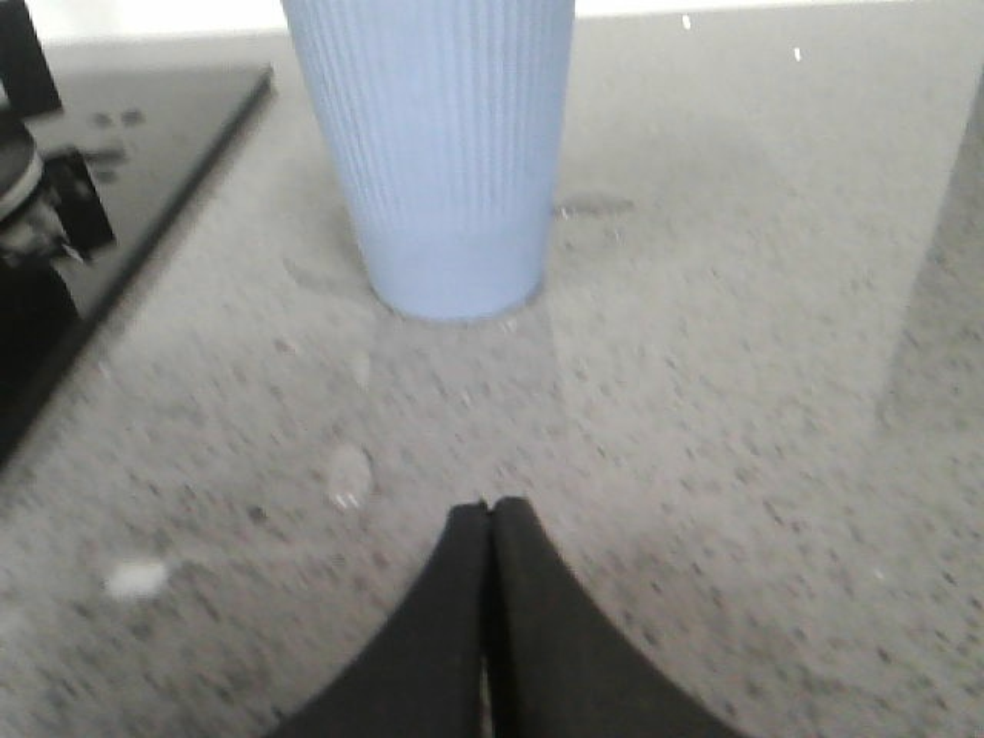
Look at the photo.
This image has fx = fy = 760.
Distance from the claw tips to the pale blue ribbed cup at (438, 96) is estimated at 4.3 inches.
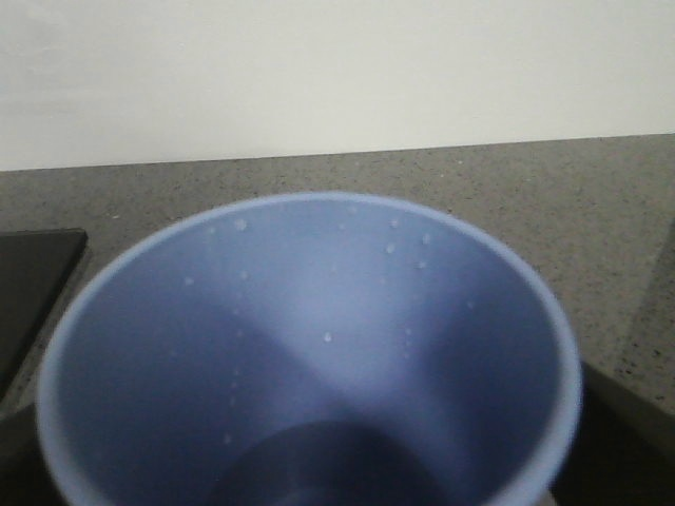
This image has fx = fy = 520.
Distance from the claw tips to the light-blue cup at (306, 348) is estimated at 0.5 inches.
